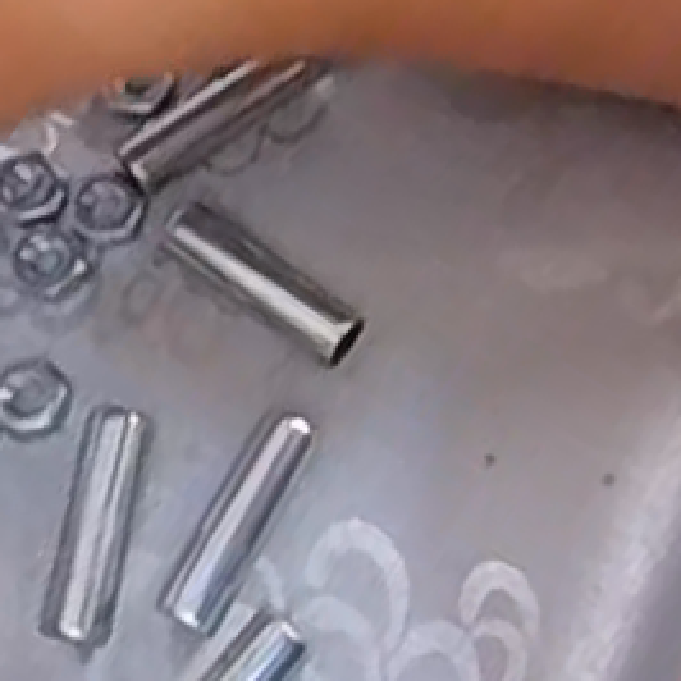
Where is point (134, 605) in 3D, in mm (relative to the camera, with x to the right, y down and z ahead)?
(-36, 46, 282)

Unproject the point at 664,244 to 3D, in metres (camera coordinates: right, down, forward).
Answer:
(0.061, -0.018, 0.292)

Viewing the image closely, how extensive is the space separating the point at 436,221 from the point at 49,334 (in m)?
0.074

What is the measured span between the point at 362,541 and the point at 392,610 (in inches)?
0.51

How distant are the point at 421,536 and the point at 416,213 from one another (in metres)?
0.061

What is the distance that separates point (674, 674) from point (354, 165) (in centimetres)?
11.2

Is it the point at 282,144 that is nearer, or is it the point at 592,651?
the point at 592,651

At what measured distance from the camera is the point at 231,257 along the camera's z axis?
28.7 cm

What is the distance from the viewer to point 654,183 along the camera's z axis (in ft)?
0.968

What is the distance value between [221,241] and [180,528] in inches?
2.02

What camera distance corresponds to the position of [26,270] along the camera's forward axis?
29.7 centimetres

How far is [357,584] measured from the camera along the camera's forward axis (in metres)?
0.278

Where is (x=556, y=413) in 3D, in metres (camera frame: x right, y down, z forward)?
(0.039, 0.013, 0.285)

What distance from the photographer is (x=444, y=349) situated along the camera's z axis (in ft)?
0.953

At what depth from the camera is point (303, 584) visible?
10.94 inches

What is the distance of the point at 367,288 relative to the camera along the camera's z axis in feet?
0.968

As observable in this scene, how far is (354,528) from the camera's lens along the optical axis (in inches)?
11.04

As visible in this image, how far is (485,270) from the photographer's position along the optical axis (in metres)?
0.294
